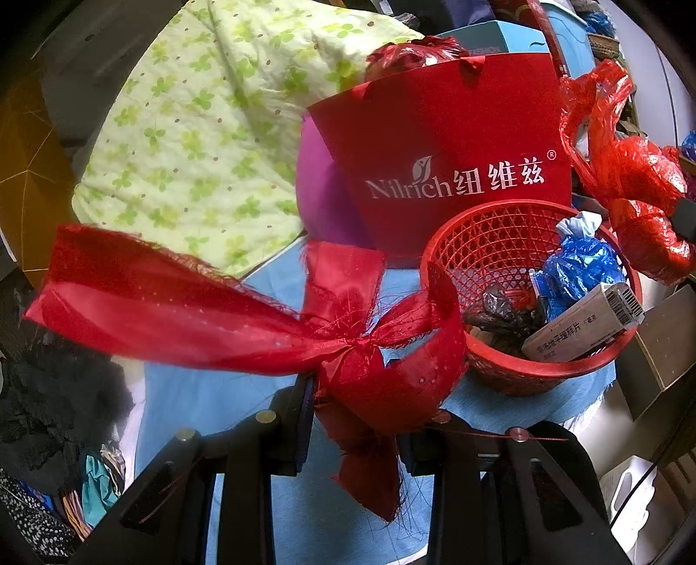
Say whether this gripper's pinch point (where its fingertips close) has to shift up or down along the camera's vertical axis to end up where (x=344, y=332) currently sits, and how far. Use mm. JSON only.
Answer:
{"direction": "up", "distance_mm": 20}

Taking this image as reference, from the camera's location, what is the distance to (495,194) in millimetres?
280

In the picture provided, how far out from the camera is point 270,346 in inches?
3.17

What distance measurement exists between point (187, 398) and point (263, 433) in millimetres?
579

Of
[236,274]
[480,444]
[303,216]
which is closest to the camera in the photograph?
[480,444]

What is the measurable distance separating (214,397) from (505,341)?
0.506 m

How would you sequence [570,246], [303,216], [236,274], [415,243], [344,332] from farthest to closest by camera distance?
[236,274] > [303,216] > [415,243] > [570,246] > [344,332]

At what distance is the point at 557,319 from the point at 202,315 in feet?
0.800

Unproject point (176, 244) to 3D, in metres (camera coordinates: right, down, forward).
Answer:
(-0.660, -0.204, 0.868)

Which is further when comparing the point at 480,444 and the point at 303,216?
the point at 303,216

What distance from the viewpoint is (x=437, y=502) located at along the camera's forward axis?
0.154ft

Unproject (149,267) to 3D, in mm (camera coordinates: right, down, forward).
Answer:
(-52, -8, 56)

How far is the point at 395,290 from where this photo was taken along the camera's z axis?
456 mm

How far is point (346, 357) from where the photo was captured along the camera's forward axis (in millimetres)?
91

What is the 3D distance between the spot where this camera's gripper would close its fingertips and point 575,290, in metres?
0.210

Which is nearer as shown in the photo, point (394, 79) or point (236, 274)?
point (394, 79)

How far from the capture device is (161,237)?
860 millimetres

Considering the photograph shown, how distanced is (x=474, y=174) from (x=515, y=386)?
0.243 metres

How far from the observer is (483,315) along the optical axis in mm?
250

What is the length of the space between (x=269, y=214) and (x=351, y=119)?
0.717 metres

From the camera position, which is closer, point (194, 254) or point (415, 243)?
point (415, 243)

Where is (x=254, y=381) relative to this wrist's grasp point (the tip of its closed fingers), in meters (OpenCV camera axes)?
(-0.167, 0.119, 0.314)

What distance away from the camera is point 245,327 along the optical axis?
0.076 m

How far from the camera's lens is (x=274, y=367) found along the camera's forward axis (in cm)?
8.0

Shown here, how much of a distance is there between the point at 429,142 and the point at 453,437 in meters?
0.298

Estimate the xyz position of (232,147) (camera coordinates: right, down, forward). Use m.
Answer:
(-0.451, -0.586, 0.857)

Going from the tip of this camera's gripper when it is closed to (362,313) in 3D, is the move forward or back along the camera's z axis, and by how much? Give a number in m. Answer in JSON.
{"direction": "back", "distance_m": 0.019}
